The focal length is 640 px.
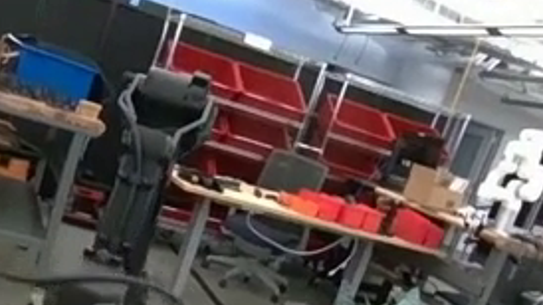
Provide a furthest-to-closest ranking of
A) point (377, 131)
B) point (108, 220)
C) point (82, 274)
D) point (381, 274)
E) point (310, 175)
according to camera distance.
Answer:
point (377, 131) → point (381, 274) → point (310, 175) → point (108, 220) → point (82, 274)

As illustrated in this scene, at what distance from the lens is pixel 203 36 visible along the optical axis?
4691 mm

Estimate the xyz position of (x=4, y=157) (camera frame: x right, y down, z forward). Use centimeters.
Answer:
(-152.8, 1.6, 350.0)

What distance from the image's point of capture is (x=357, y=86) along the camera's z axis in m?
5.201

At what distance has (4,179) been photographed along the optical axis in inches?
138.69

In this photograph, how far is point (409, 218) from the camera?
3722 mm

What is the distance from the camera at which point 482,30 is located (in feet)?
18.758

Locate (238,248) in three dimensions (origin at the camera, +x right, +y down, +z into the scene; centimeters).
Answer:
(-22.8, 64.7, 433.7)

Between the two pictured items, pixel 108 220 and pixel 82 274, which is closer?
pixel 82 274

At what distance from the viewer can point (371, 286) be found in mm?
4474

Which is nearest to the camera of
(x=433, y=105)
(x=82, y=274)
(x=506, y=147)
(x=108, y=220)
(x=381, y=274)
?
(x=82, y=274)

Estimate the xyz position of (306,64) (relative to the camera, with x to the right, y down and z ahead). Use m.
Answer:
(0.221, -0.632, 4.916)

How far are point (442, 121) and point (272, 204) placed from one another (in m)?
2.561

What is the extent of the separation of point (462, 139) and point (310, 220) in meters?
2.615

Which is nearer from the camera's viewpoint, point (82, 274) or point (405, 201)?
point (82, 274)

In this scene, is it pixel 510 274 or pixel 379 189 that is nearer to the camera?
pixel 510 274

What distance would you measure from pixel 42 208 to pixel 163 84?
2.911m

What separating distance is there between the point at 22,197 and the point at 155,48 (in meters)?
1.687

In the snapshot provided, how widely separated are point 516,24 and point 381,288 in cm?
239.3

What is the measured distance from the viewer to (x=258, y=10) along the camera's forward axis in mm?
5530

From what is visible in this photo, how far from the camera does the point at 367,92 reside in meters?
5.238

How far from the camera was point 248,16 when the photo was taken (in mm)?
5488

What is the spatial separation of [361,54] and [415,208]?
226.0cm
